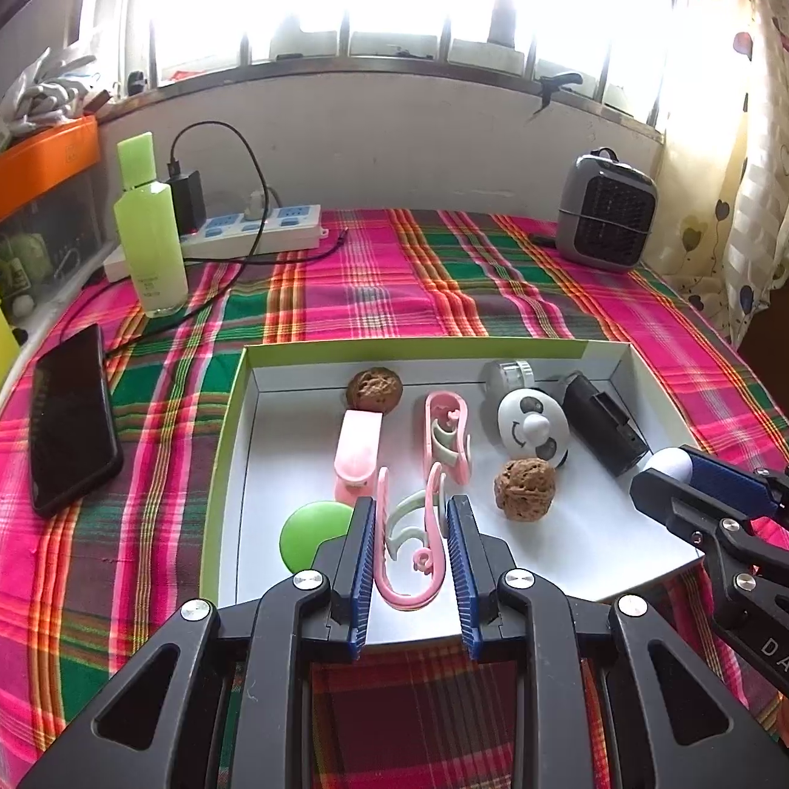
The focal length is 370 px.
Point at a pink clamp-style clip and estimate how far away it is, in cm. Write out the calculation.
Location: (355, 464)
Edges: (335, 455), (376, 460)
Size in pixels = sqrt((376 - 335)^2 + (460 - 455)^2) = 41 px
True size ≈ 1.8 cm
Distance from the camera = focal length * true size / size in pixels = 370 * 1.8 / 41 = 16.2 cm
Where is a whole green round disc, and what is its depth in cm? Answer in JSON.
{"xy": [318, 521], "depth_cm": 12.6}
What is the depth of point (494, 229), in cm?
41.9
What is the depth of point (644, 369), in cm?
20.4
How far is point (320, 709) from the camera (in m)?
0.106
